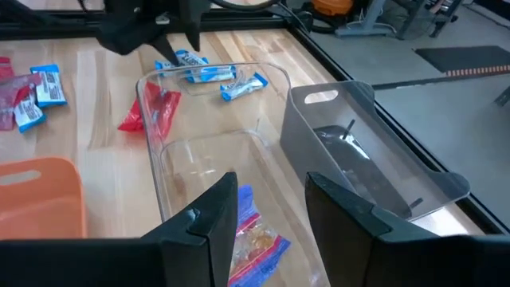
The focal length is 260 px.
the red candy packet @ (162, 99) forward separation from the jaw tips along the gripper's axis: 29 cm
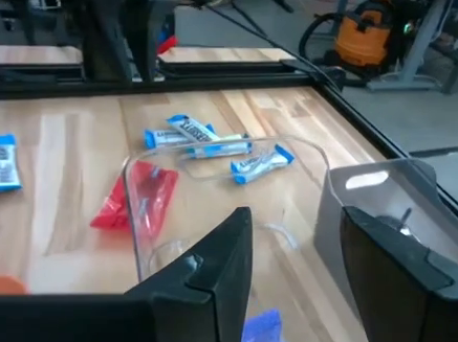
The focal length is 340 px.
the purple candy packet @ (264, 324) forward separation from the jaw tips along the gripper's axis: 10 cm
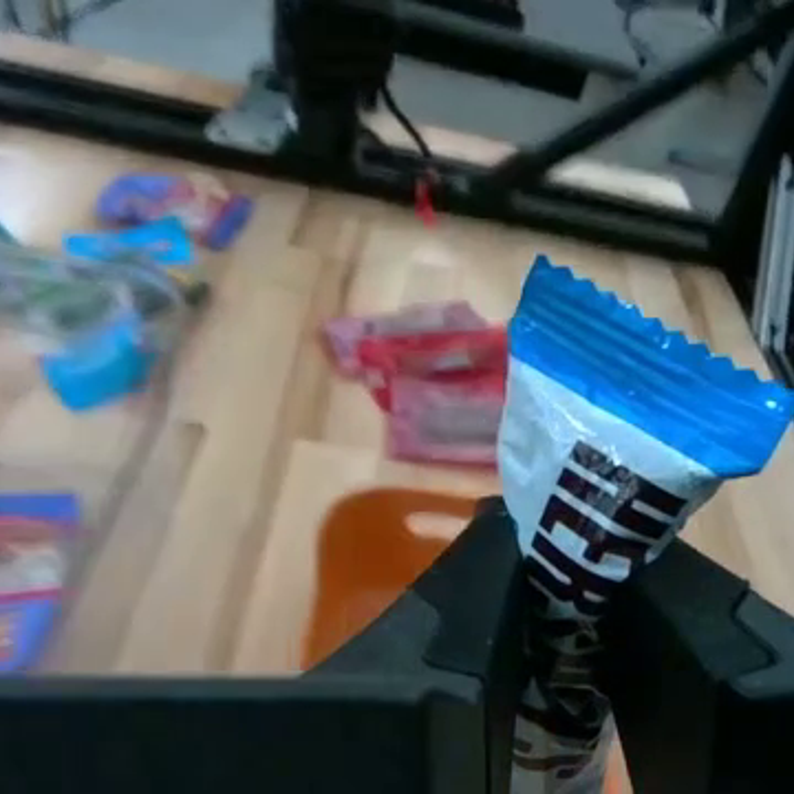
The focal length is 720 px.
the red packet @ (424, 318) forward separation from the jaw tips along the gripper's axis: 37 cm
